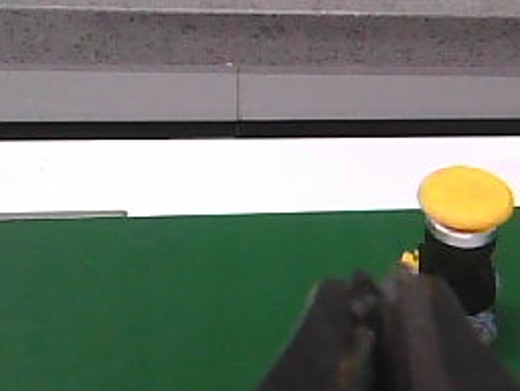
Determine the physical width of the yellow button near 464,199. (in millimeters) approx. 36 millimeters
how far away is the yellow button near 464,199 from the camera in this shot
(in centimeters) approx. 38.7 centimeters
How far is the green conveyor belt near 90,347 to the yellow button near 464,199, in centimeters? approx. 16.3 centimeters
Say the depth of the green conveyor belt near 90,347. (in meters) approx. 0.404 meters
